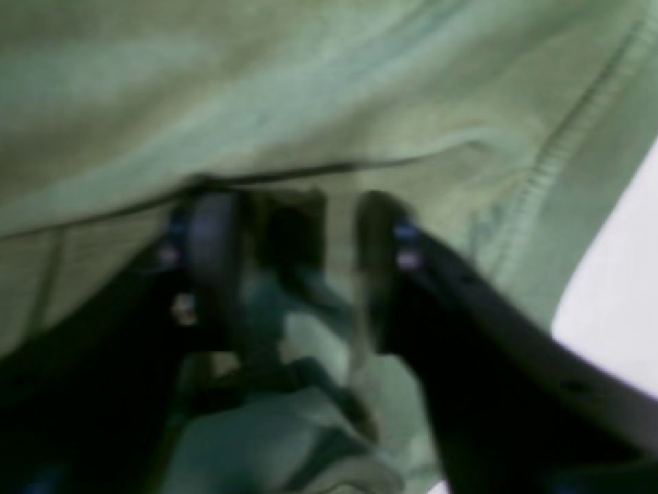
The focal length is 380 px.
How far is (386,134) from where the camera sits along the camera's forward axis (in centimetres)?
11.6

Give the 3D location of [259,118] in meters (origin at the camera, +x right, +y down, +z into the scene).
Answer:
(-0.019, -0.035, 0.102)

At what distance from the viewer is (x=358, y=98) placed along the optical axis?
111 mm

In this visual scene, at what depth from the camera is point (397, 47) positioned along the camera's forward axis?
0.117m

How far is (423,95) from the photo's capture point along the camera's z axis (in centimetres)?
12.3

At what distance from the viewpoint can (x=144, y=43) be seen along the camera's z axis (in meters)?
0.101

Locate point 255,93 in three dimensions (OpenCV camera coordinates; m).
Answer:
(-0.021, -0.042, 0.102)

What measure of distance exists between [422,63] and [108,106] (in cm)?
9.6

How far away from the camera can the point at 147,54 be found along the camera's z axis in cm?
10.2

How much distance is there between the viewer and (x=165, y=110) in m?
0.100

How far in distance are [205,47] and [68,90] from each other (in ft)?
0.131

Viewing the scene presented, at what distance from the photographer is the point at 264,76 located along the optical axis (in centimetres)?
10.4

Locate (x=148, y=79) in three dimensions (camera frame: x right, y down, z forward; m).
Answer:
(-0.052, -0.048, 0.103)

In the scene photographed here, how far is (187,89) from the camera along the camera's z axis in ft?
0.341
